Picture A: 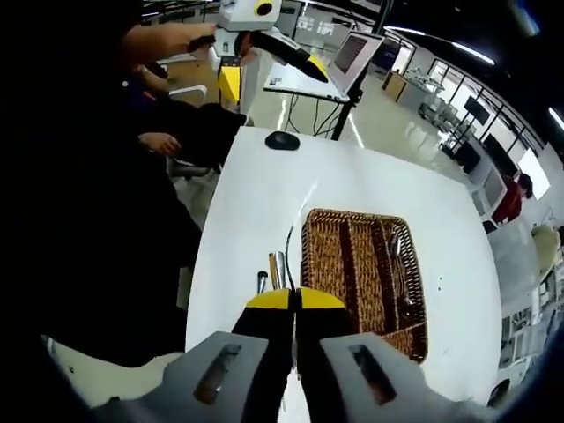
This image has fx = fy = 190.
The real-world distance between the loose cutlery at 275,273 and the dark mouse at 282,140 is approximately 36.4 centimetres.
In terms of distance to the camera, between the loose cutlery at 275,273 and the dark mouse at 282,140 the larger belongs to the dark mouse.
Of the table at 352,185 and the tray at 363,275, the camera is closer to the tray.
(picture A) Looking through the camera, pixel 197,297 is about 27.2 centimetres away.
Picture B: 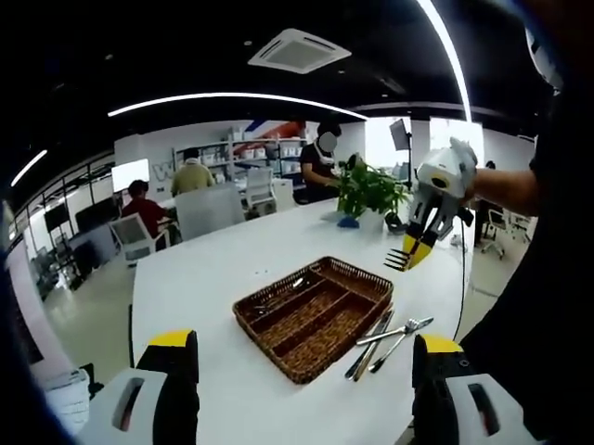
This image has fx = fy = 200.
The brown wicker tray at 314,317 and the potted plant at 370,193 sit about 60.8 centimetres from each other.
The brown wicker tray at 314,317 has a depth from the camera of 41.4 centimetres.
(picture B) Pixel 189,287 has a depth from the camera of 56.8 centimetres.
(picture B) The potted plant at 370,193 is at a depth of 81.4 centimetres.
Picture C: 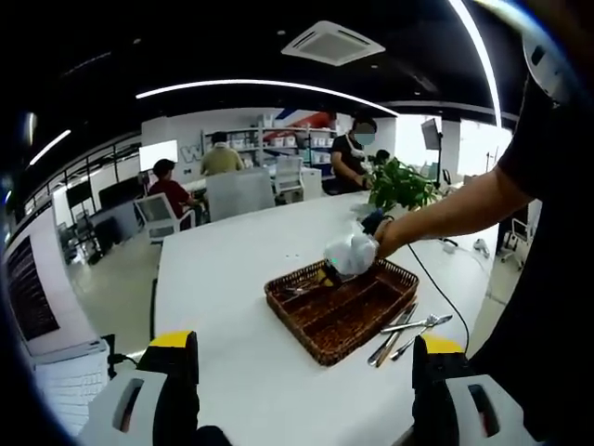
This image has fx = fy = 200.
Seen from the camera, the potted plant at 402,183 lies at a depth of 76.7 centimetres.
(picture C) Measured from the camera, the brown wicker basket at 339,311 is 42.4 centimetres away.
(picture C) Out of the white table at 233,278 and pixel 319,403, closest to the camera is pixel 319,403.
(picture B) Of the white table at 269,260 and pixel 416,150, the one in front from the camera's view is the white table at 269,260.
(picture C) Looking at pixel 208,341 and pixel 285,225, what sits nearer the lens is pixel 208,341.
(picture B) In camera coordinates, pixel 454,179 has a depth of 19.2 centimetres.
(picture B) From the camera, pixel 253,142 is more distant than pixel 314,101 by 104.1 centimetres.
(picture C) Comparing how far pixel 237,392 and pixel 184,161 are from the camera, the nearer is pixel 237,392.
